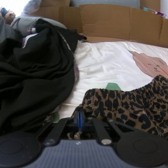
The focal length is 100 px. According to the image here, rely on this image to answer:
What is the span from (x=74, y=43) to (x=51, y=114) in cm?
26.5

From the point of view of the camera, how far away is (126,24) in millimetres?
419

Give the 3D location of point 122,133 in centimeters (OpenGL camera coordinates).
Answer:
(3.2, -3.8, -6.5)

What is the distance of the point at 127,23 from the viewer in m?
0.41

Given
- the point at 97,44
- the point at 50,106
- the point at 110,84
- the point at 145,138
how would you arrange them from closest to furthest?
the point at 145,138 < the point at 50,106 < the point at 110,84 < the point at 97,44

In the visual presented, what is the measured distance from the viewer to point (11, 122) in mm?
121

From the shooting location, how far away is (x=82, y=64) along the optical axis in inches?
12.07

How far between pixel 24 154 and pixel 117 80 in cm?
26.5

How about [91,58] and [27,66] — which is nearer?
[27,66]

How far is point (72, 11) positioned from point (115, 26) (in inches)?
9.91

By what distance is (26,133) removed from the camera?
5.7 centimetres

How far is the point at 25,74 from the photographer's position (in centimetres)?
17.6

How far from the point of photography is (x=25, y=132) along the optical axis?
6.2 cm

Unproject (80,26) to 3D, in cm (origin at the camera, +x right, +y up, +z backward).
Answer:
(-1.8, 34.8, -51.6)

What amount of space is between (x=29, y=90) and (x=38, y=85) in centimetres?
2.2

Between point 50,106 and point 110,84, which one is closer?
point 50,106

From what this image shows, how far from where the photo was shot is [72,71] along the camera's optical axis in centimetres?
27.0
